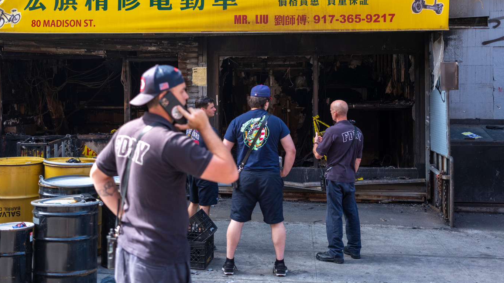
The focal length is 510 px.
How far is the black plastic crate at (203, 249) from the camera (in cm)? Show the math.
Opposite edges: (213, 234), (190, 268)
Actual size ≈ 43.3 cm
Size in the image = sqrt((213 - 190)^2 + (268 - 234)^2) = 41 px
Distance = focal length * actual size / size in the image = 510 * 43.3 / 41 = 538.6 cm
